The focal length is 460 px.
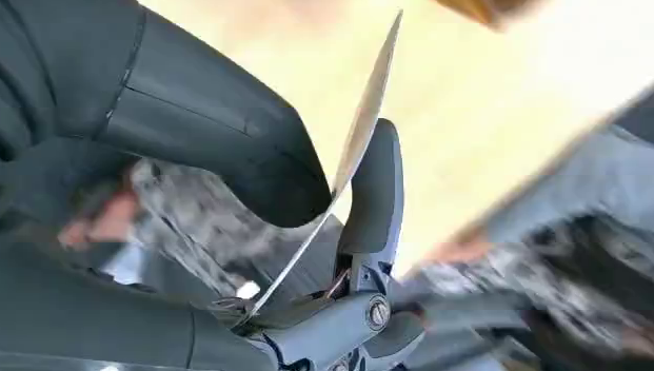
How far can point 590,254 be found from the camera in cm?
62.5

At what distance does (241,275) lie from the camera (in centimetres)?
78.8

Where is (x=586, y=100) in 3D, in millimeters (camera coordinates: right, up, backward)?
(294, 96, -519)

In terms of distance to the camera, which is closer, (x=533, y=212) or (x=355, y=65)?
(x=355, y=65)

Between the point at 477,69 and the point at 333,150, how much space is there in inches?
6.13

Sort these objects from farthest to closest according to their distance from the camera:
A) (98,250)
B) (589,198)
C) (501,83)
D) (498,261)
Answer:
(98,250), (498,261), (589,198), (501,83)

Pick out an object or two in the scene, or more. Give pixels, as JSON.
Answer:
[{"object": "thin pale card", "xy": [344, 157]}]

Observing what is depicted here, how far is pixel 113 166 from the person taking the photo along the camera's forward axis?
3.515ft

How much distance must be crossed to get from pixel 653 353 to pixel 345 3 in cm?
64.4

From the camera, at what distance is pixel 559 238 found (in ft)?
2.173

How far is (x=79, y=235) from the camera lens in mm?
1065

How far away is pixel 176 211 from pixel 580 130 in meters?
0.723

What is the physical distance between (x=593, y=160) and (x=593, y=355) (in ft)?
1.092

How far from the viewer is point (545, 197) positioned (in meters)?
0.603

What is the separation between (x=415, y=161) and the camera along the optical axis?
18.23 inches

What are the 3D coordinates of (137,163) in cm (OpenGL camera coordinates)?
(-42.6, 4.8, -102.6)

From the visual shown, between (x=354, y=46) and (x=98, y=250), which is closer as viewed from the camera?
(x=354, y=46)

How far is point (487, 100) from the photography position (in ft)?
1.497
